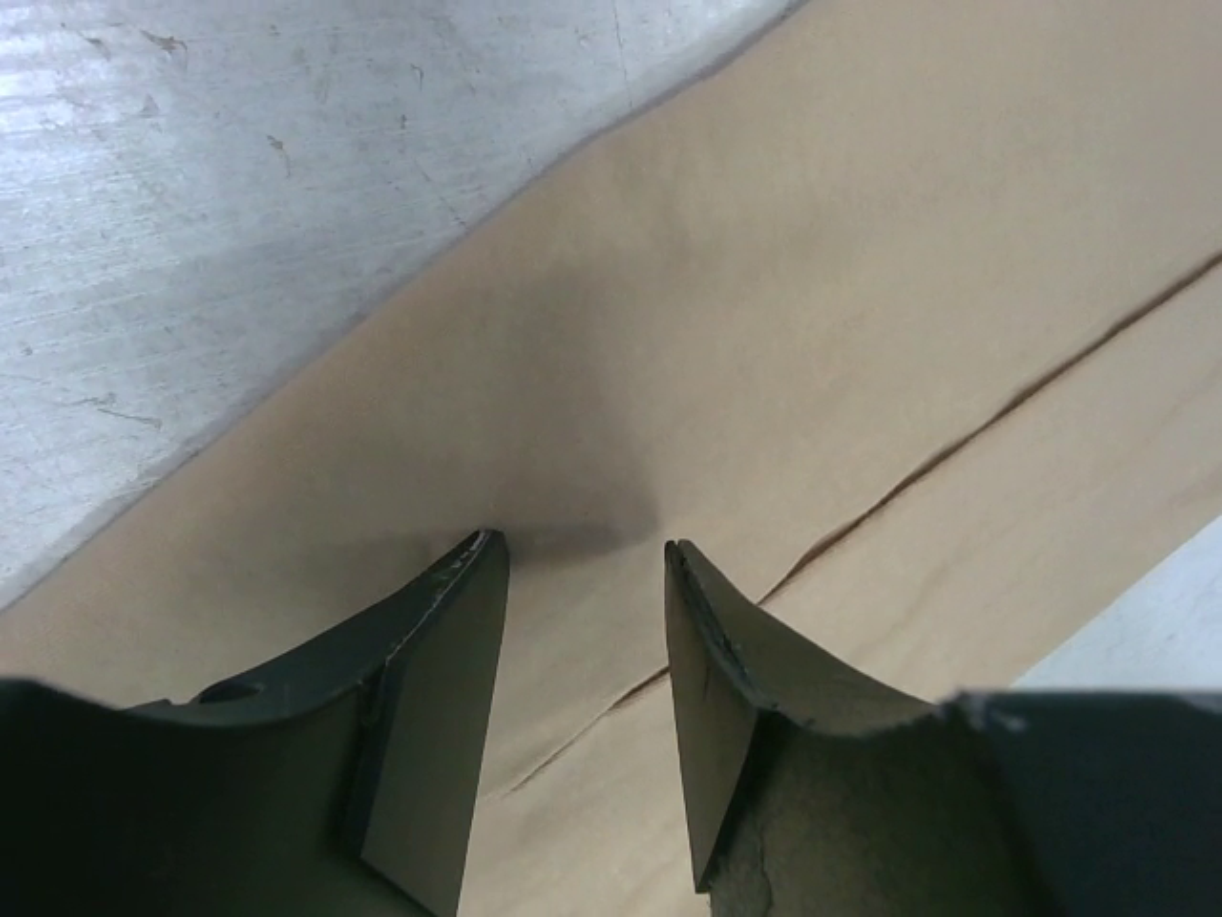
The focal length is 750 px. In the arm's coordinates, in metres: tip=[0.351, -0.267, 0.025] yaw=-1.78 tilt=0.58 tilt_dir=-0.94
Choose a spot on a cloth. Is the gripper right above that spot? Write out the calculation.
Cloth: pixel (802, 287)
Where the gripper would land: (560, 522)
Gap right in the picture ≈ 0.055 m
Gap up in the picture ≈ 0.045 m
Picture right, in the arm's axes = (cos(yaw), sin(yaw)) = (cos(-1.78), sin(-1.78)) = (-0.208, -0.978)
Picture up, in the arm's axes = (-sin(yaw), cos(yaw)) = (0.978, -0.208)
Move = gap right × picture right + gap up × picture up = 0.055 × (-0.208, -0.978) + 0.045 × (0.978, -0.208) = (0.033, -0.063) m
New position = tip + move = (0.351, -0.267) + (0.033, -0.063) = (0.384, -0.330) m
Distance to move = √(0.033² + (-0.063)²) = 0.071 m
Lined up (within 0.02 m)? 0.071 ≥ 0.02, so no
